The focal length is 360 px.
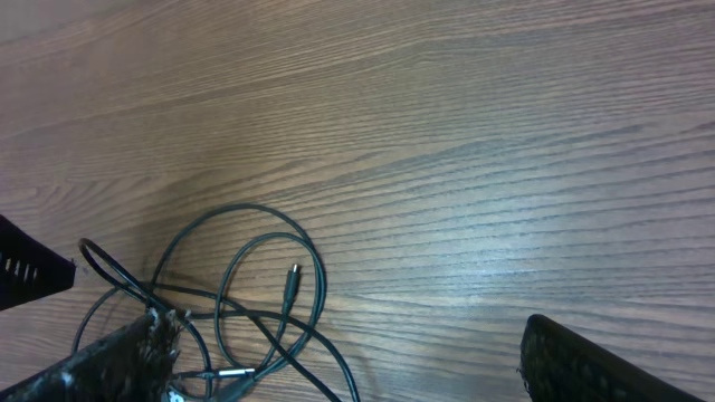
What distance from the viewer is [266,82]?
14.77 inches

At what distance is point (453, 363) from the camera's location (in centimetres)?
25.4

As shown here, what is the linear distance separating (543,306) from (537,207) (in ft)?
0.23

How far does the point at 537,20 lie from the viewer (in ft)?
0.98

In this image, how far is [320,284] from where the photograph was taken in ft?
0.98

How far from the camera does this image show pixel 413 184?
0.972 feet

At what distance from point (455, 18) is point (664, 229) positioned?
0.759 feet

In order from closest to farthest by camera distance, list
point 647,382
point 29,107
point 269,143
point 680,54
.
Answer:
point 647,382, point 680,54, point 269,143, point 29,107

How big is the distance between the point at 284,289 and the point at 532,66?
0.27 m

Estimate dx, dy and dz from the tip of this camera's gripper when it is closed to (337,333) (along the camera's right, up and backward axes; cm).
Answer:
(-1.3, -7.1, -19.1)

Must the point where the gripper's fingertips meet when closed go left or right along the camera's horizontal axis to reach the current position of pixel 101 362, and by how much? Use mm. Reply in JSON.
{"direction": "left", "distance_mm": 47}

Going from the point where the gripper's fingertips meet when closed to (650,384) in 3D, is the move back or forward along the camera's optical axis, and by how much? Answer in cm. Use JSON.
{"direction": "back", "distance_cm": 3.4}

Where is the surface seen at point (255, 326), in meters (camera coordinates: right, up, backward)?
(-0.085, -0.109, -0.310)

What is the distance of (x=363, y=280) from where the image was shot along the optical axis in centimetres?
28.9

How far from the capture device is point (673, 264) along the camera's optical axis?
8.95 inches

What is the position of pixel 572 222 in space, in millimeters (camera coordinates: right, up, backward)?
(153, -16, -252)

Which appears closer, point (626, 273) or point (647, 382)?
point (647, 382)

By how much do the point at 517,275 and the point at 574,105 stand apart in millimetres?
135

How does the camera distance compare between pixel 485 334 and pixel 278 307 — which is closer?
pixel 485 334

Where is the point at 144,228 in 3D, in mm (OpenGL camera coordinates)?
(-220, -31, -379)

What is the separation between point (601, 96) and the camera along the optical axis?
0.874 ft

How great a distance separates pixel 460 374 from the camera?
0.25 m

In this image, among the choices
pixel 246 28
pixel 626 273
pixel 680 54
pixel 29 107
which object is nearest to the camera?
pixel 626 273

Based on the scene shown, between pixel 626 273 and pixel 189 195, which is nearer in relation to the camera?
pixel 626 273

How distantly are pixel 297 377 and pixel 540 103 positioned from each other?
0.29 metres

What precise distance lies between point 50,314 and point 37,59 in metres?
0.39

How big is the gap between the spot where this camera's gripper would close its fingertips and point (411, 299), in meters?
0.19
